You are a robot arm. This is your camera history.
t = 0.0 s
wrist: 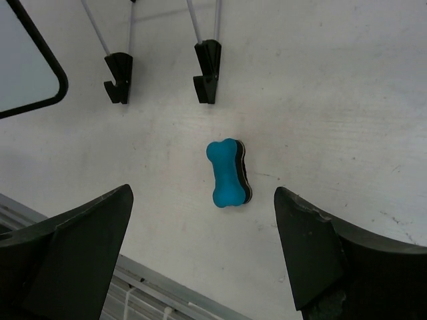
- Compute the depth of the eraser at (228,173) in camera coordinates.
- 276mm
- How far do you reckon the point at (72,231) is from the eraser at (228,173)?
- 198mm
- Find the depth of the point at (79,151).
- 437mm
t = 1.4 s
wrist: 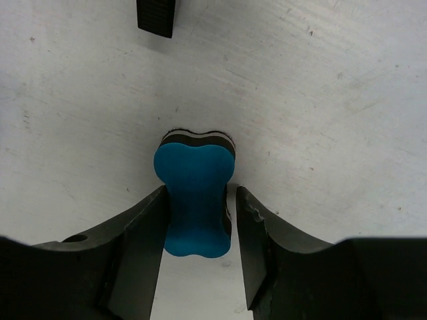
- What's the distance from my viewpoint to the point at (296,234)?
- 83mm
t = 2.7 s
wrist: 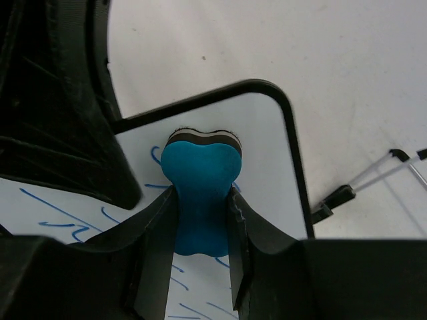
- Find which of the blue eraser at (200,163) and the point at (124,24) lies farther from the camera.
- The point at (124,24)
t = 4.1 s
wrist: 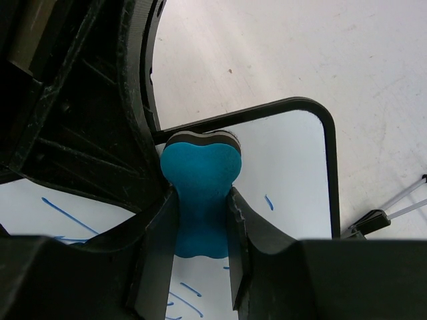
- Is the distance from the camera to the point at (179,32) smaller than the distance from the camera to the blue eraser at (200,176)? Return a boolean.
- False
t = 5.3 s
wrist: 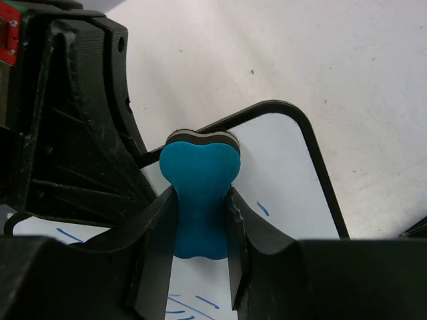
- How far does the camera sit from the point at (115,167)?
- 132mm
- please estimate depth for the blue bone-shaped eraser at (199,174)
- 122mm
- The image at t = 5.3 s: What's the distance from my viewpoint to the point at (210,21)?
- 399mm
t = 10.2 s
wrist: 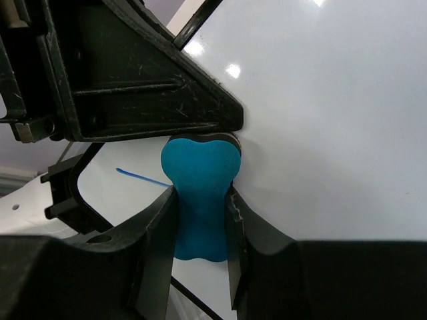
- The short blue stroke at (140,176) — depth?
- 160mm
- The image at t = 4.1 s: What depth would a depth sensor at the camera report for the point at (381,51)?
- 392mm
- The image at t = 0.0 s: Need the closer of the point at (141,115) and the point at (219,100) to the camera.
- The point at (219,100)
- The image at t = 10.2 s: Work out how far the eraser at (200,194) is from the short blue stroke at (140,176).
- 52mm
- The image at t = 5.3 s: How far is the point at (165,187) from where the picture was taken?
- 151mm
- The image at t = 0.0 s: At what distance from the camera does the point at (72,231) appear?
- 90mm
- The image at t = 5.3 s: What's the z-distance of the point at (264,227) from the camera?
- 89mm
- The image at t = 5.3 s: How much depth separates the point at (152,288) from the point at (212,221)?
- 51mm
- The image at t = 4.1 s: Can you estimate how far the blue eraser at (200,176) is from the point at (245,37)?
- 345mm
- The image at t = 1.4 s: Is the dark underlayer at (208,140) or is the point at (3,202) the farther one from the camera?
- The point at (3,202)
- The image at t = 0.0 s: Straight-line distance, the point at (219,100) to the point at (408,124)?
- 186mm
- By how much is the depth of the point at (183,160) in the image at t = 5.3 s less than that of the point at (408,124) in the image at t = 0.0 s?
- 98mm
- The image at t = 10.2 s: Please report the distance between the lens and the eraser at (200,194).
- 126mm
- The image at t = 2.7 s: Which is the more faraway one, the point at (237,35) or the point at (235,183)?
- The point at (237,35)
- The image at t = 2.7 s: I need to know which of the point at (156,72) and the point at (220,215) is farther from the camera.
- The point at (156,72)
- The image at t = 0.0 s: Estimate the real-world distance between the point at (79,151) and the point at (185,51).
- 248mm
